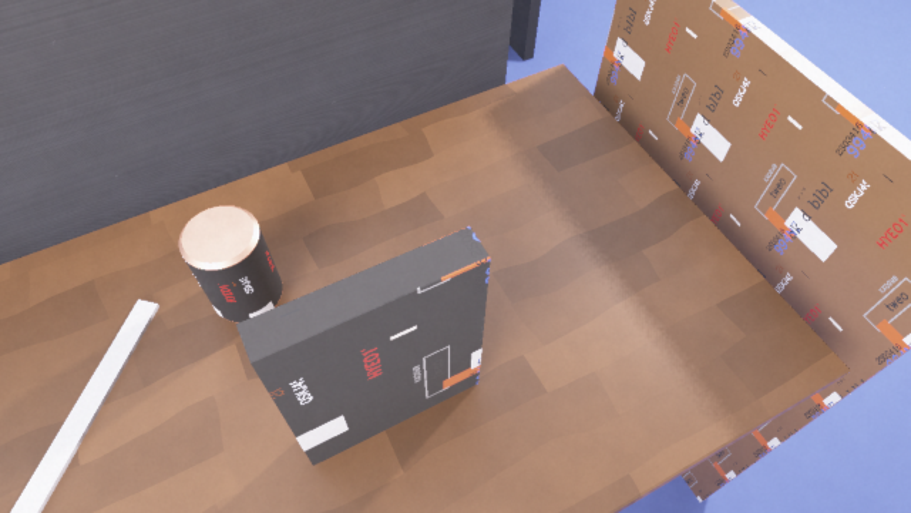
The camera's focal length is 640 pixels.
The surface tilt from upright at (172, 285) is 90 deg.
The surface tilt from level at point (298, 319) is 0 deg.
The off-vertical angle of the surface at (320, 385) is 0 deg.
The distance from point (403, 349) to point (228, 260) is 201 millimeters.
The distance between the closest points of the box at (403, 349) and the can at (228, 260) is 136 millimeters.
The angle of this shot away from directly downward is 34 deg.
